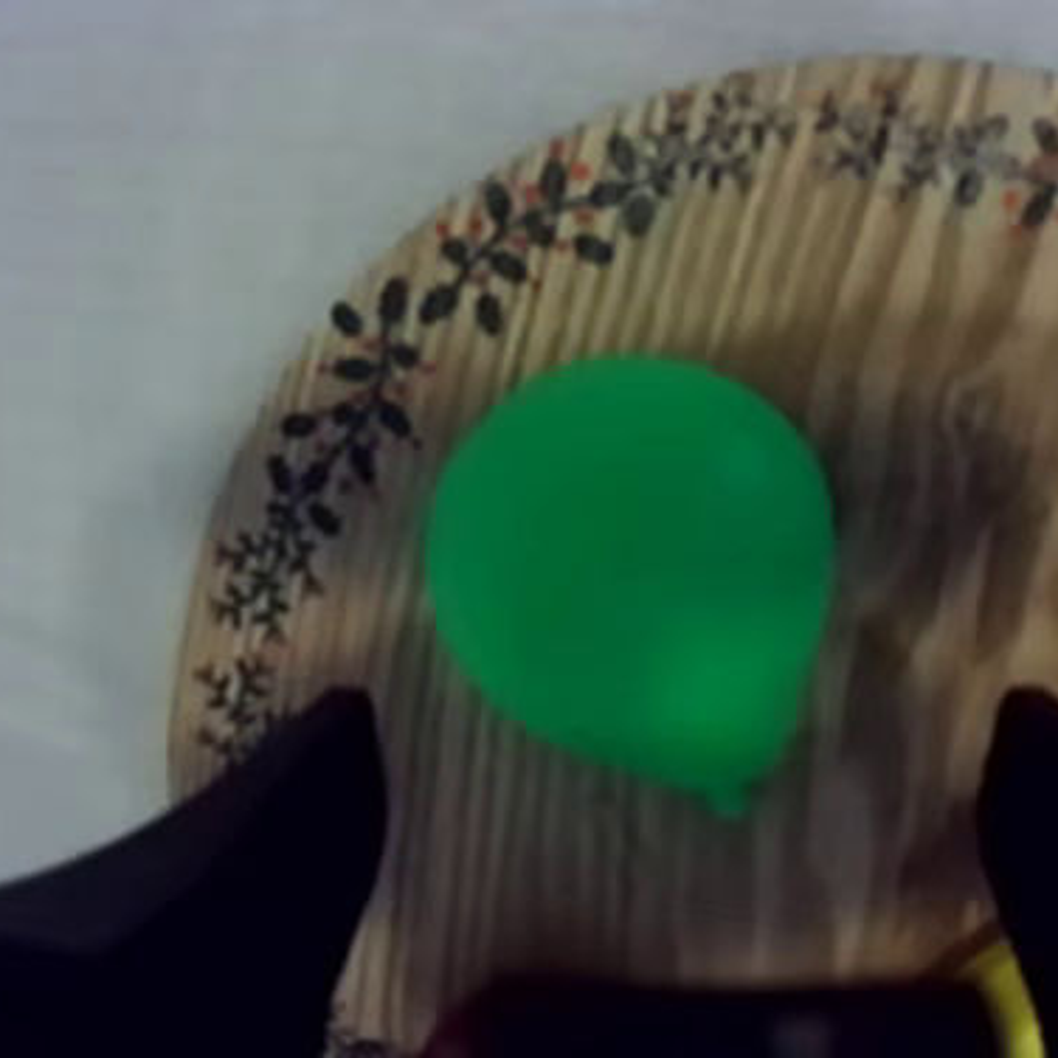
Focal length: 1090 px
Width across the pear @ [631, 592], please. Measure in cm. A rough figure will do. ~7 centimetres
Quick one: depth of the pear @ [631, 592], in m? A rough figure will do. ~0.16 metres
